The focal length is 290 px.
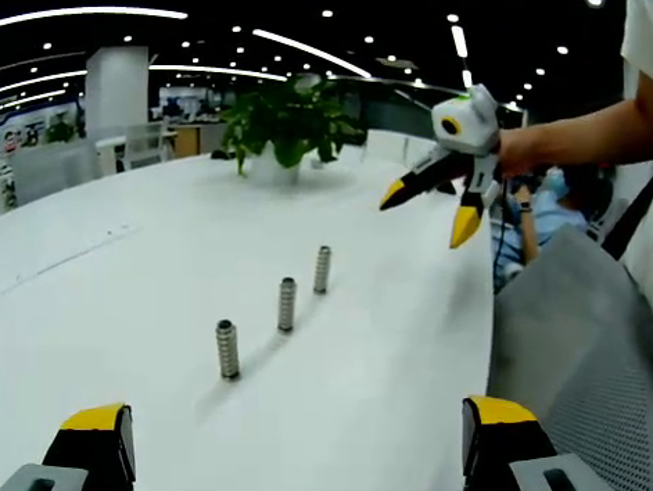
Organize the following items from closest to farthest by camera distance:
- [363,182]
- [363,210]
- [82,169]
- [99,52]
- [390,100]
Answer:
1. [363,210]
2. [363,182]
3. [82,169]
4. [99,52]
5. [390,100]

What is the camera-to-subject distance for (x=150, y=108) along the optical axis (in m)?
4.768

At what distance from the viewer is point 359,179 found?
963mm

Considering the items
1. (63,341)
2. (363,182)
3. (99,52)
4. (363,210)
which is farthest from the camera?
(99,52)

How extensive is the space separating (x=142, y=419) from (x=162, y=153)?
3.228 m

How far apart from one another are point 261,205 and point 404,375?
47.4 centimetres

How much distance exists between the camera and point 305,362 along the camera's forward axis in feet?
0.818

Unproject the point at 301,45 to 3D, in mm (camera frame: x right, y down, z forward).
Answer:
(-366, -4036, 4894)

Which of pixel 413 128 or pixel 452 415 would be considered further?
pixel 413 128

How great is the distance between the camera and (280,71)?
5.742 m

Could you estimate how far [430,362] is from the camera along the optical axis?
0.264 m

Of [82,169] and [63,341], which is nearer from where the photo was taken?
[63,341]

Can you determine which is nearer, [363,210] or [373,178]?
[363,210]

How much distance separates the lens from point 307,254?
43.8cm

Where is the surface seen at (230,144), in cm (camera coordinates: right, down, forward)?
(-26.8, -29.6, 78.3)

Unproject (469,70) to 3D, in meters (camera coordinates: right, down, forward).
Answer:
(2.906, -3.487, 4.566)

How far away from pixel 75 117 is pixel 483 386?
21.693ft

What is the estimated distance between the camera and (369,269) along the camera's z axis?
1.373 feet

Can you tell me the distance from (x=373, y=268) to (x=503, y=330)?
21.0 centimetres

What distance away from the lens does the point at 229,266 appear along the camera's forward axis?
38.0 centimetres

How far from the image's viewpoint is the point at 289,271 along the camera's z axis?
1.279 feet

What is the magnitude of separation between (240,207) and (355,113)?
234.66 inches

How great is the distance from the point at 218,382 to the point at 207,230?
32.1cm
